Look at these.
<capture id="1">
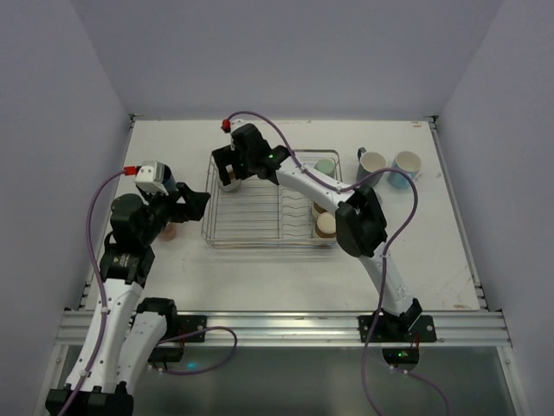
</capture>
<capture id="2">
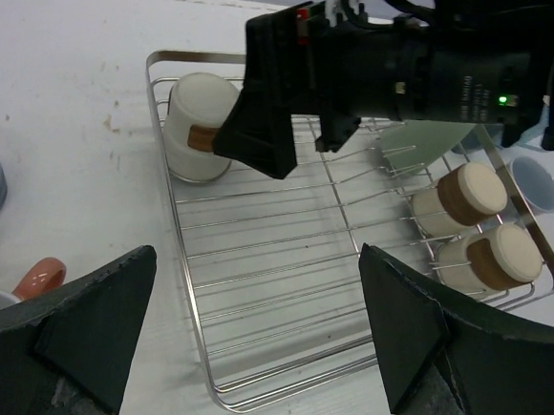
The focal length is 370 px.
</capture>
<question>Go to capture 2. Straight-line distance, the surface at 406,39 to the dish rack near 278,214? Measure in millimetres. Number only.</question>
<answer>257</answer>
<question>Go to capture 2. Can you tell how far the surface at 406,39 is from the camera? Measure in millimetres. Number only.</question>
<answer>213</answer>
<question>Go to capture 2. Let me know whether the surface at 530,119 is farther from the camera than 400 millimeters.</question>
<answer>No</answer>
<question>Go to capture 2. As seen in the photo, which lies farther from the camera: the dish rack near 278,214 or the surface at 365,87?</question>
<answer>dish rack near 278,214</answer>
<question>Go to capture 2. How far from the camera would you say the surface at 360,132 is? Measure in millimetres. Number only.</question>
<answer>546</answer>
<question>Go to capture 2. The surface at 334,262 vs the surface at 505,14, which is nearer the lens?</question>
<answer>surface at 505,14</answer>
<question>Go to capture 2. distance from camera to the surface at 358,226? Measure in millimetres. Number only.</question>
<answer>467</answer>
